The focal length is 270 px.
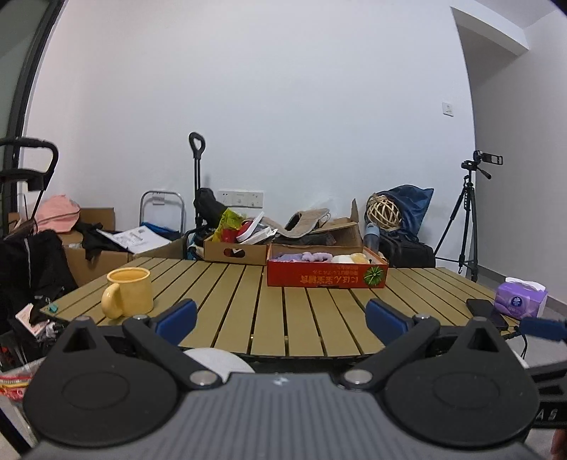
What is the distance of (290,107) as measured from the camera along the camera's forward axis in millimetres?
1389

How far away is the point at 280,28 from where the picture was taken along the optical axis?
1305 mm

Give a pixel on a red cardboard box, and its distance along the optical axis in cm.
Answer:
(326,276), 68.8 cm

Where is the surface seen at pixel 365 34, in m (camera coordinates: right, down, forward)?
(0.550, -1.325, 1.297)

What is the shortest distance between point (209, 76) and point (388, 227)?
53.43 inches

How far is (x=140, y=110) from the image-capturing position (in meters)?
1.390

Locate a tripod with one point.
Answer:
(468, 218)

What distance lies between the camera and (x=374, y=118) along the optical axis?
4.546 ft

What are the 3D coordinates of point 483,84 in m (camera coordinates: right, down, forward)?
(2.309, -1.739, 1.974)

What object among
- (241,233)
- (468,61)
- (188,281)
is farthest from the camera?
(468,61)

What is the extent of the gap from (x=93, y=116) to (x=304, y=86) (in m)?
1.481

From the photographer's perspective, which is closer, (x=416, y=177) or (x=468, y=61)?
(x=416, y=177)

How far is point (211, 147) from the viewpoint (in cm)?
143.0

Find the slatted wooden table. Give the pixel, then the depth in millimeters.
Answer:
[276, 318], 508 millimeters

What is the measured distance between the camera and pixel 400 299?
0.612 meters

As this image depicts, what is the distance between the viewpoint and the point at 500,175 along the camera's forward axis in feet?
6.328

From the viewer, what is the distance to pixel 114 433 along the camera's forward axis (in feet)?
0.108

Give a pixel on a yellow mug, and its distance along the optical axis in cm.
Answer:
[127,297], 43.8 cm

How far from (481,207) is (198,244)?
9.024 ft

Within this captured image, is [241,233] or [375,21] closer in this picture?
[241,233]

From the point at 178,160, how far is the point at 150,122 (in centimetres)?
33.9
